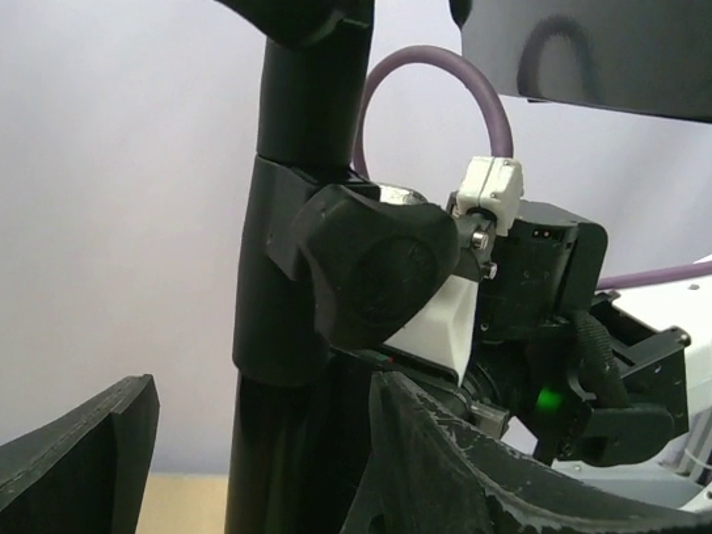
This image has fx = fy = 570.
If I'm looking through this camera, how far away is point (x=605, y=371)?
264 mm

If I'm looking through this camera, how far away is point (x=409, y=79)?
546 mm

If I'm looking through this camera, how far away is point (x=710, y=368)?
292 mm

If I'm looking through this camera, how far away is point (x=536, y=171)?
607 mm

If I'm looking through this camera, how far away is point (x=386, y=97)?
549 mm

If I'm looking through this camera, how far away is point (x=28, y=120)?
498 mm

